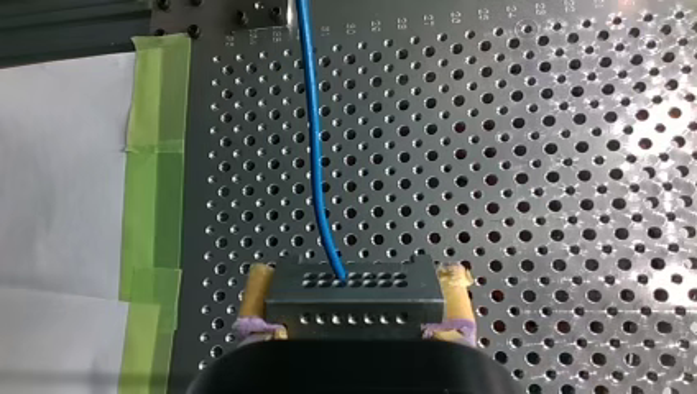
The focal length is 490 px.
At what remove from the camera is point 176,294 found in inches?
14.84

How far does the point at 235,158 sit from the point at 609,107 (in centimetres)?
27.2

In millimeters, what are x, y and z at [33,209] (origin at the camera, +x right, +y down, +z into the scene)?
(-264, -1, 414)

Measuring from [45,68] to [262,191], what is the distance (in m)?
0.235

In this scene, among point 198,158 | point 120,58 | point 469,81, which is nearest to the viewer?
point 469,81

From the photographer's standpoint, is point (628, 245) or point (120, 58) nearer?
point (628, 245)

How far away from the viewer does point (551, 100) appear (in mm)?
348

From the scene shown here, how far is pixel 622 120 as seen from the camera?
1.106ft

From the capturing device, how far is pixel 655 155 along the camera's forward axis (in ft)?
1.081

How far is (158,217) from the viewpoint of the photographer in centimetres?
39.1

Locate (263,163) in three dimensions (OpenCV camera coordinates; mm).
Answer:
(-67, -37, 380)

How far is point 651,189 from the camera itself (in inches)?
12.84

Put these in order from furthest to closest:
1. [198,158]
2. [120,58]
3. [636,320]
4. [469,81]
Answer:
1. [120,58]
2. [198,158]
3. [469,81]
4. [636,320]

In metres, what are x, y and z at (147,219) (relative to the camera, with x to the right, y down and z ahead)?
(-0.161, 0.007, 0.392)

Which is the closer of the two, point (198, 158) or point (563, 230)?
point (563, 230)

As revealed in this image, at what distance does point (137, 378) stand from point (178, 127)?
19.6cm

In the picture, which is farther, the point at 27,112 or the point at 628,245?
the point at 27,112

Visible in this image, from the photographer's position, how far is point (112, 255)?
393mm

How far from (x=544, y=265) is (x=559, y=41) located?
159 mm

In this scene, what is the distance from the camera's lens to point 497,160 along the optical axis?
348mm

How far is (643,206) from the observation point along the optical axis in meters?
0.326

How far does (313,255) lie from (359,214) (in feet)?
0.150

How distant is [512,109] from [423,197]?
0.088 m
